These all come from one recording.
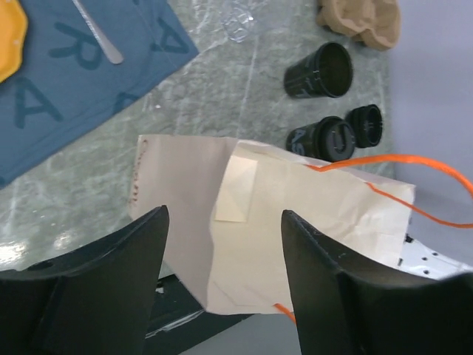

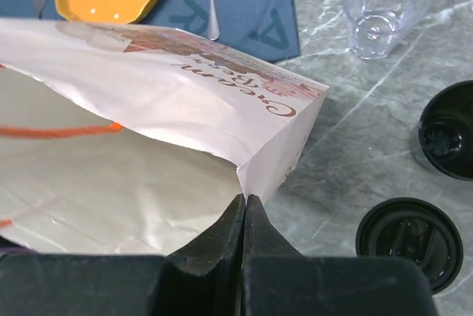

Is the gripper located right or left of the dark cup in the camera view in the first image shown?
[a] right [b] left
b
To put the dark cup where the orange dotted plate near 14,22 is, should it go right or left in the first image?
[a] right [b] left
b
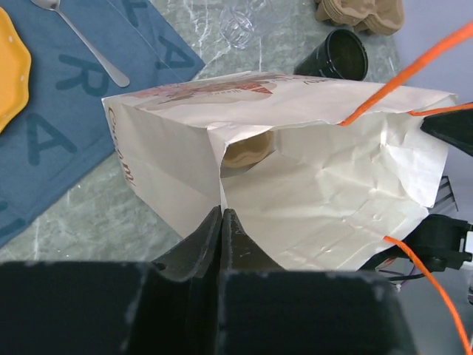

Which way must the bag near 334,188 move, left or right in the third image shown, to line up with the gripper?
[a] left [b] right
a
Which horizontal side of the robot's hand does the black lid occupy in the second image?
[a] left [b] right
b
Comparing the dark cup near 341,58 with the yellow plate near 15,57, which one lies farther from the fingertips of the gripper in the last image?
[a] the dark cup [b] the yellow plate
a
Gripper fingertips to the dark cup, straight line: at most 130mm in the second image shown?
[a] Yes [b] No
b
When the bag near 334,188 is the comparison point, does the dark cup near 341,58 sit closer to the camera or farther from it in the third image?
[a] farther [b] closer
a
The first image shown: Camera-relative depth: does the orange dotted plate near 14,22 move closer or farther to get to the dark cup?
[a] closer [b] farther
b
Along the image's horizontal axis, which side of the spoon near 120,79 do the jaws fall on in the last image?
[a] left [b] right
b
